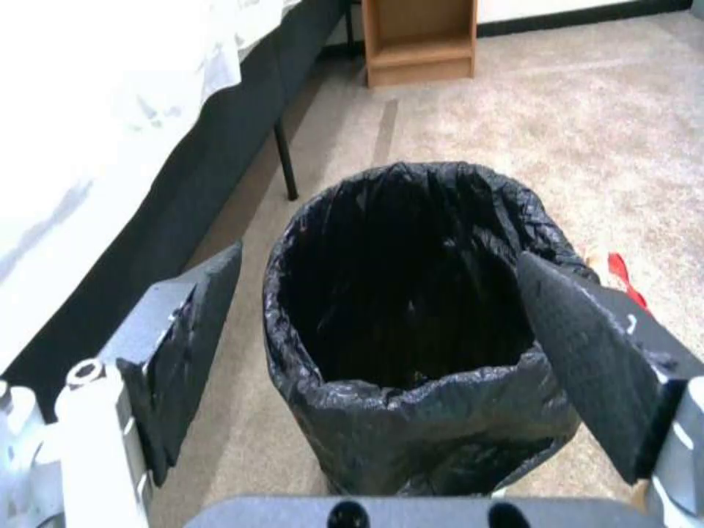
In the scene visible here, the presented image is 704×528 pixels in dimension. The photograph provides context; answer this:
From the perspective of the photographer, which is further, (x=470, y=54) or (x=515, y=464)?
(x=470, y=54)

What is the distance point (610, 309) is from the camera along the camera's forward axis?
0.274 feet

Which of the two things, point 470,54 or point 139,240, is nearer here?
point 139,240

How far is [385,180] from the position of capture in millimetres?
401

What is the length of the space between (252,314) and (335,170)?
44.4 centimetres

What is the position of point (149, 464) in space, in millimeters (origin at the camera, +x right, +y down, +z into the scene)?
(-44, 33, 77)

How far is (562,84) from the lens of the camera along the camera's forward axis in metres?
1.151

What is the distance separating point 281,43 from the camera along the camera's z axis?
0.789m

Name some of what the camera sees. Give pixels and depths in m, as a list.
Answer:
- black bag [411, 419]: 0.205 m

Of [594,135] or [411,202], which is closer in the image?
[411,202]

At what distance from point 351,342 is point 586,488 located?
31.4cm

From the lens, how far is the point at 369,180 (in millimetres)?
401

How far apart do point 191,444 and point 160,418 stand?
1.766 ft

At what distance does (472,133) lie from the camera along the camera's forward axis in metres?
1.032

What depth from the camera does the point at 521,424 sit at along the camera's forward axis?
219mm

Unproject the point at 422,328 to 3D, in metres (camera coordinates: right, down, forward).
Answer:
(0.091, 0.066, 0.457)

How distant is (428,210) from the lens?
404 millimetres

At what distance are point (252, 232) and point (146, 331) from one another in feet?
2.705
